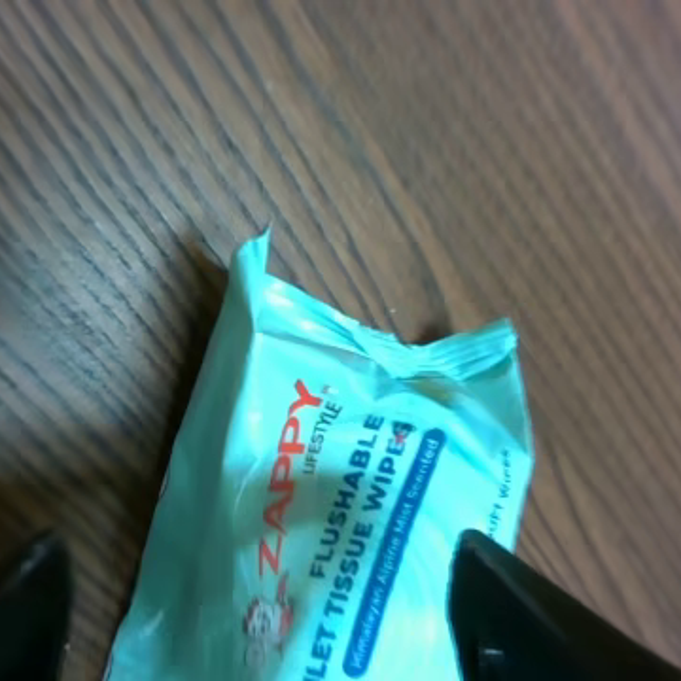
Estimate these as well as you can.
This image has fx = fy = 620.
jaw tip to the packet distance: 1.0 inches.
